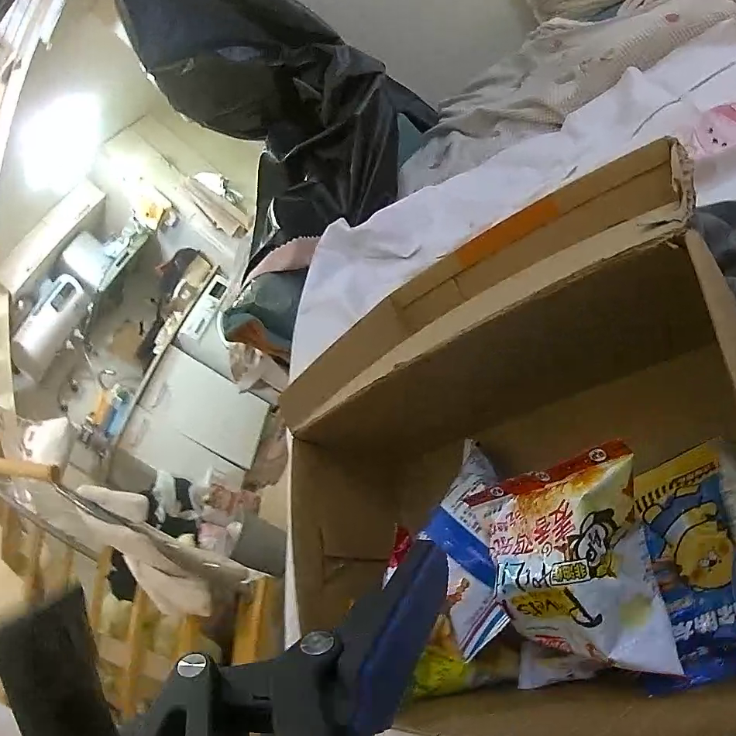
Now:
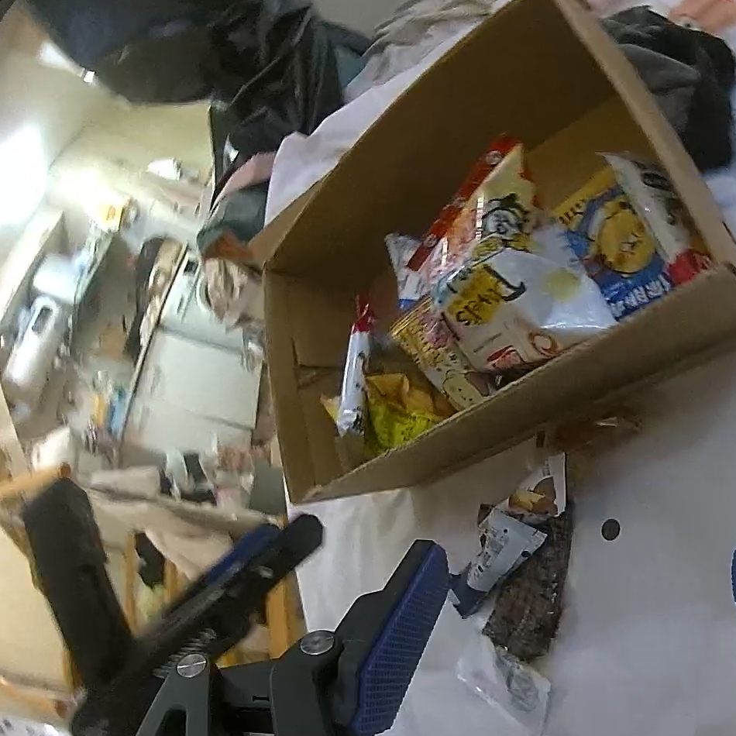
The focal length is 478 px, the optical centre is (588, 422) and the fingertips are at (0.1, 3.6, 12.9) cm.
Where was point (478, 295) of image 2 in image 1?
[547, 600]
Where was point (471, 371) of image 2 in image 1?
[515, 635]
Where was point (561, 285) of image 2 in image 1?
[633, 611]
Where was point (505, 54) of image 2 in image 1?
[613, 286]
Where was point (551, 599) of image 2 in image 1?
out of view
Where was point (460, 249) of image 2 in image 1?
[536, 538]
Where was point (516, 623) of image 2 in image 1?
out of view
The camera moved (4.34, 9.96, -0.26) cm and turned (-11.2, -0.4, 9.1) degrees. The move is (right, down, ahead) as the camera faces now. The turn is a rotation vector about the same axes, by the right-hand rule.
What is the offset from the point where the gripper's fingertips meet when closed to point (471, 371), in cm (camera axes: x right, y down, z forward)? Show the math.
Match in image 1: (515, 635)
Lens distortion: too large to triangulate
Estimated depth ≈ 24.6 cm
Right of the camera ≈ -6.2 cm
Down from the camera ≈ -2.7 cm
From the fingertips = (right, down, depth) - fingertips = (-6.2, -2.7, 24.6) - (0.1, 3.6, 12.9) = (-6.3, -6.3, 11.7) cm
Is that point where the fingertips would close? no
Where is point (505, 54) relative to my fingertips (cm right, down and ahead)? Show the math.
Match in image 1: (613, 286)
Lens distortion: too large to triangulate
Estimated depth ≈ 19.4 cm
Right of the camera ≈ -4.4 cm
Down from the camera ≈ -19.4 cm
From the fingertips = (right, down, depth) - fingertips = (-4.4, -19.4, 19.4) - (0.1, 3.6, 12.9) = (-4.5, -23.0, 6.5) cm
Is that point where the fingertips would close? no
